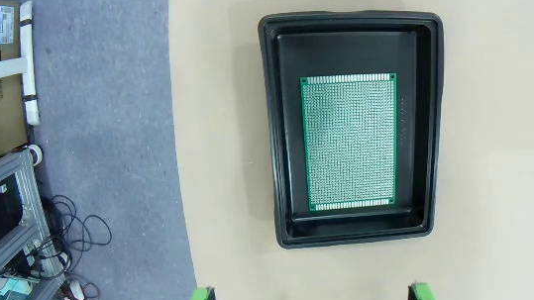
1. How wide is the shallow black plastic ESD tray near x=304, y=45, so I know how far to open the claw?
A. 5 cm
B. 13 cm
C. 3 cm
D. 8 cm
B. 13 cm
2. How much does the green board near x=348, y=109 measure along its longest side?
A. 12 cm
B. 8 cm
A. 12 cm
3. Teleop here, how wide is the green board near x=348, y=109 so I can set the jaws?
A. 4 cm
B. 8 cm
B. 8 cm
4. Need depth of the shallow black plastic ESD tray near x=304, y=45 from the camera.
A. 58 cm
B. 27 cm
B. 27 cm
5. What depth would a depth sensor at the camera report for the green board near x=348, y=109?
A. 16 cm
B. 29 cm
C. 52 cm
B. 29 cm
